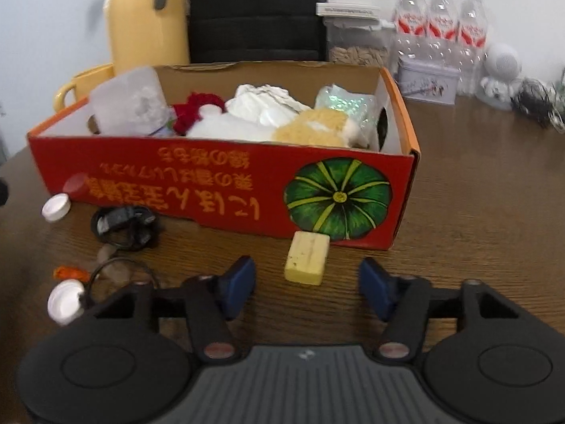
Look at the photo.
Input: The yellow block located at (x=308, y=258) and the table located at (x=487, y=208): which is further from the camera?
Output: The table is more distant.
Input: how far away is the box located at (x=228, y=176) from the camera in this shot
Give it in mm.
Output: I'd say 166mm.
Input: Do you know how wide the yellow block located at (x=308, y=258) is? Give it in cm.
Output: I'd put it at 2cm.
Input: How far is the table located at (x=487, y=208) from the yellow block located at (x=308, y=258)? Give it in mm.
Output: The distance is about 171mm.
